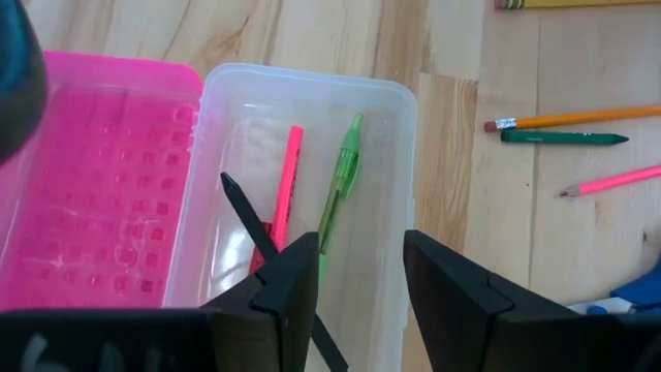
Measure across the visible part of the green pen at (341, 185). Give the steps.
True size ~ 10.6 cm
Endpoints: (320, 265), (361, 114)
Apparent size = sqrt((361 - 320)**2 + (265 - 114)**2) = 156 px
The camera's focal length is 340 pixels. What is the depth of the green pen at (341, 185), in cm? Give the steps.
Depth = focal length * true size / apparent size = 340 * 10.6 / 156 = 23.1 cm
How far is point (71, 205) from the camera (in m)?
0.22
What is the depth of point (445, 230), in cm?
22.5
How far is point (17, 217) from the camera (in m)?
0.22
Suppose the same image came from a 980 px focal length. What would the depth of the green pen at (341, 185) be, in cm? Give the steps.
Depth = focal length * true size / apparent size = 980 * 10.6 / 156 = 66.6 cm
